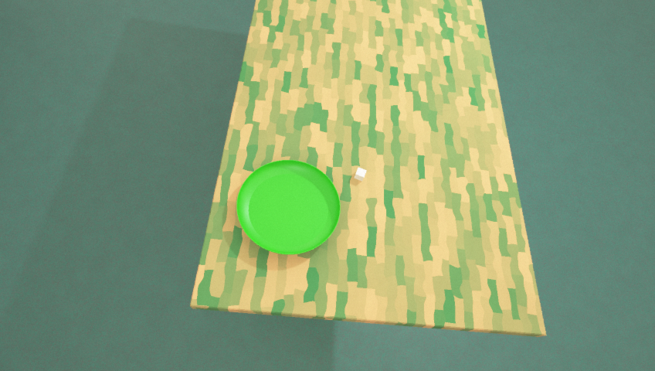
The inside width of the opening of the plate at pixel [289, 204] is 20.8 centimetres.
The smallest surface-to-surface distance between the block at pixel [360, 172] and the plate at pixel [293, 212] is 6.2 centimetres.
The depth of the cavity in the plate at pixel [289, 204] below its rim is 2.3 centimetres.
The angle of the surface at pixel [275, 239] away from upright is 90°.
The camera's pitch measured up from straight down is 29°.
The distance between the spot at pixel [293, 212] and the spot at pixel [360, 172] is 17.5 centimetres.
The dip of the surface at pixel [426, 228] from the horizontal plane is 0°.
